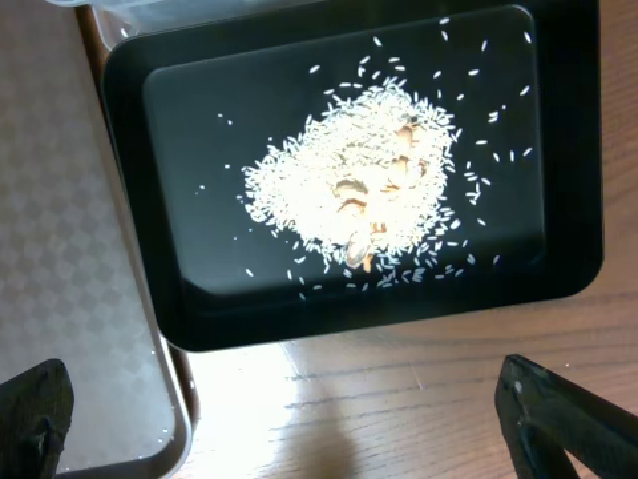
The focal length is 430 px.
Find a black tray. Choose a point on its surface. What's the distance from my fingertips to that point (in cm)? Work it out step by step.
Where the fingertips would meet: pixel (274, 396), depth: about 9.5 cm
Black tray: pixel (189, 75), depth: about 27.4 cm
Forward = object depth - fingertip depth = 27.4 - 9.5 = 17.9 cm
Right of the fingertips: about -5.4 cm
Down from the fingertips: about -13.8 cm
Distance = sqrt(forward^2 + right^2 + down^2) = sqrt(17.9^2 + (-5.4)^2 + (-13.8)^2) = 23.2 cm
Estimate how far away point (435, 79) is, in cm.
27.2
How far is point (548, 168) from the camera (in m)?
0.28
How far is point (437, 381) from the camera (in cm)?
31.8
